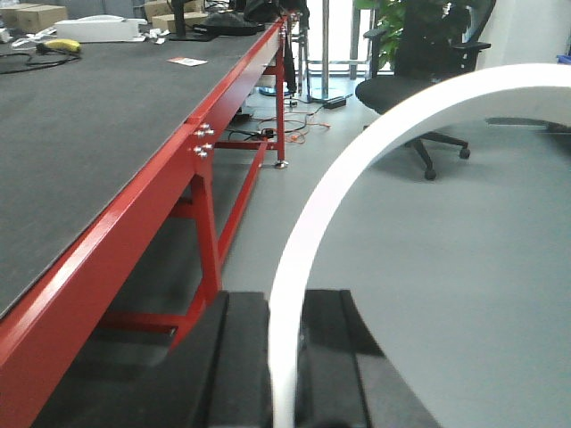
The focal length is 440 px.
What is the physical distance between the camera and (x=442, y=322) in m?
1.575

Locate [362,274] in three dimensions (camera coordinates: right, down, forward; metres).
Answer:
(0.359, 0.330, 1.814)

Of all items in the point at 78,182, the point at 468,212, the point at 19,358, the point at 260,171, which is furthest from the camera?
the point at 260,171

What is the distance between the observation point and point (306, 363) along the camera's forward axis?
0.082m

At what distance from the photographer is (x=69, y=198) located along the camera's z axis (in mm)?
664

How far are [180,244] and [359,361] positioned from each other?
200.4 centimetres

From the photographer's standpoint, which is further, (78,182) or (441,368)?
(441,368)

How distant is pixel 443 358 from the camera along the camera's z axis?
56.66 inches

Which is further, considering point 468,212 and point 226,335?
point 468,212

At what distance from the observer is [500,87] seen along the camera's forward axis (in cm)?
10.2

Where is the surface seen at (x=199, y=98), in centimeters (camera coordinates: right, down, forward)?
(-19.9, -25.1, 115.4)

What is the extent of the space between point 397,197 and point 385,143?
2.340 metres

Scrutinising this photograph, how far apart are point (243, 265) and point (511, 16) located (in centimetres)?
247.5

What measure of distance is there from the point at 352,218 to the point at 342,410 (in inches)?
84.29

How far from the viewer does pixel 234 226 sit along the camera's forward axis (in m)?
1.877

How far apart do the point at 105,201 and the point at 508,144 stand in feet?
9.465

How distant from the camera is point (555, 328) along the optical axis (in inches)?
60.44

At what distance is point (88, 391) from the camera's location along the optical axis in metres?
1.335

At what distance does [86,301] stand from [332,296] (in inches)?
19.89

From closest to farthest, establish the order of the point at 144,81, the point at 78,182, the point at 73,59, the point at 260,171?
1. the point at 78,182
2. the point at 144,81
3. the point at 73,59
4. the point at 260,171

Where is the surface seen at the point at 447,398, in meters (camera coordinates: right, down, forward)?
(0.509, 0.604, 1.313)

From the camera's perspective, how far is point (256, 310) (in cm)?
9.7

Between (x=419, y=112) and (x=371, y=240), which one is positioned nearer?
(x=419, y=112)
